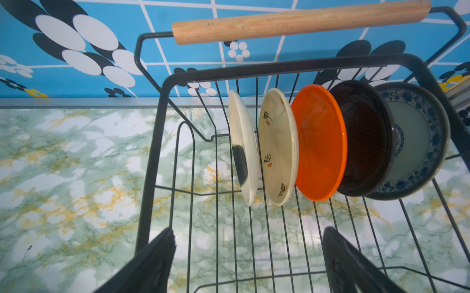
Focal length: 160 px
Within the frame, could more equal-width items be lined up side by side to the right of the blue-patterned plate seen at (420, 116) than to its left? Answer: no
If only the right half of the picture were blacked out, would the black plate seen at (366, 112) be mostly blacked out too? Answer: yes
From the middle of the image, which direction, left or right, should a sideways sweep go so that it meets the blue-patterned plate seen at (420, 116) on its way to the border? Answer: right
